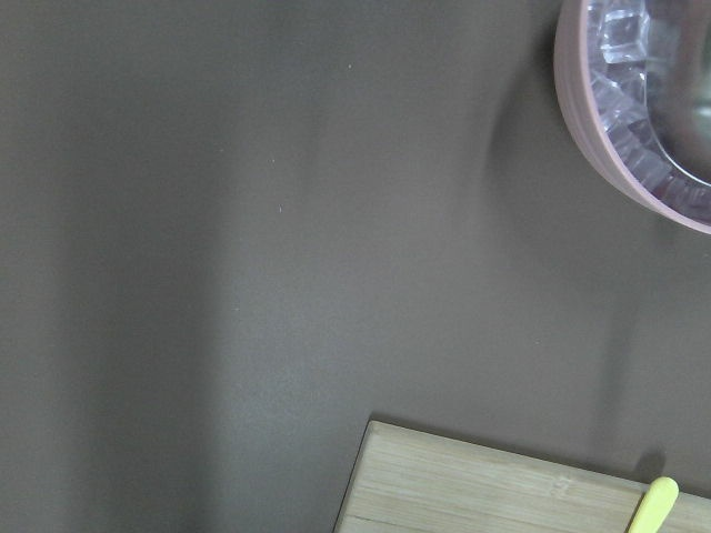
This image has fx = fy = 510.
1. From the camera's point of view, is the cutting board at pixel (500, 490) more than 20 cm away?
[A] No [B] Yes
[B]
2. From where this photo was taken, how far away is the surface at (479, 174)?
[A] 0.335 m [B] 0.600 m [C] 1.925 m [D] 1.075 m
[A]
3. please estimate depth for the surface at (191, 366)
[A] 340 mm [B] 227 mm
[A]
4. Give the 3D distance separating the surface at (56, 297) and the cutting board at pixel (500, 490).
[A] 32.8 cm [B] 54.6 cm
[A]
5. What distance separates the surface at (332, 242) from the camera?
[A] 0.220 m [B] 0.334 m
[B]
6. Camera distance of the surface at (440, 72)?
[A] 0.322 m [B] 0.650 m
[A]
